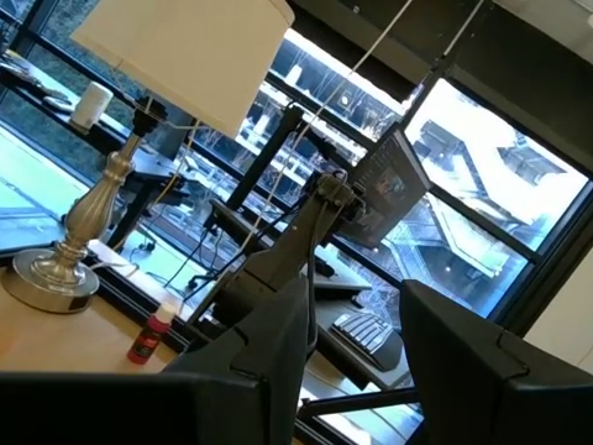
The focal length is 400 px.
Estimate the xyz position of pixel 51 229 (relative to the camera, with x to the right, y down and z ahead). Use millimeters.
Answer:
(-1554, 44, 2599)

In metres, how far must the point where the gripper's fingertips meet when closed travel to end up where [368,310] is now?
1.422

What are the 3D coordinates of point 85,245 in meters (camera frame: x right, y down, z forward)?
(-0.335, 0.037, 0.650)

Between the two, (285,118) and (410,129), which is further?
(410,129)

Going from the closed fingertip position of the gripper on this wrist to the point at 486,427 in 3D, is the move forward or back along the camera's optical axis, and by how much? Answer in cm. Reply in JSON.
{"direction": "back", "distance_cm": 4.8}

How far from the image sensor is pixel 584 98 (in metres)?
3.047

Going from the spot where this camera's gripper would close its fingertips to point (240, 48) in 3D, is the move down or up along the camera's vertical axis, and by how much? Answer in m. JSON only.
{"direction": "up", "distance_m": 0.260}

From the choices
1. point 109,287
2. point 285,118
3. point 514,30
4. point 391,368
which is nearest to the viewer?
point 109,287

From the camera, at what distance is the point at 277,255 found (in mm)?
421

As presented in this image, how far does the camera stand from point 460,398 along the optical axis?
7.0 centimetres

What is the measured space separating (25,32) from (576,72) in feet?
15.029

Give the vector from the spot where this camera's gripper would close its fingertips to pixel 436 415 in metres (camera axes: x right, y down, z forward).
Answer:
(0.013, 0.019, -0.029)

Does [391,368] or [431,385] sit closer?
[431,385]

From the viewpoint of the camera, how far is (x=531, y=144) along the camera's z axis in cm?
322.7

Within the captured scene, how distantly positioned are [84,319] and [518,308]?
2.270 ft

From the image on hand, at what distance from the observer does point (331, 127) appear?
3404 mm

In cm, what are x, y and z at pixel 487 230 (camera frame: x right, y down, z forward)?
(163.2, 6.9, 333.1)

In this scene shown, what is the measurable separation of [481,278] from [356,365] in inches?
109.62

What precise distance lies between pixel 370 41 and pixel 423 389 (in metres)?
3.453

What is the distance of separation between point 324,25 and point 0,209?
2612 mm

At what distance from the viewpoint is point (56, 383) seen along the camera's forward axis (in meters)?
0.036

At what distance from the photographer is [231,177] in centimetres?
351.8

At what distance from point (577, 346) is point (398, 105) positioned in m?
2.332

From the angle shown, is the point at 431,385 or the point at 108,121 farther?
the point at 108,121

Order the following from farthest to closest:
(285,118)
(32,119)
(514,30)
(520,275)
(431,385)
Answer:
(32,119) > (520,275) > (514,30) > (285,118) > (431,385)

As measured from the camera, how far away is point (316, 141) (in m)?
1.318

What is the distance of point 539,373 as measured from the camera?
0.057 metres
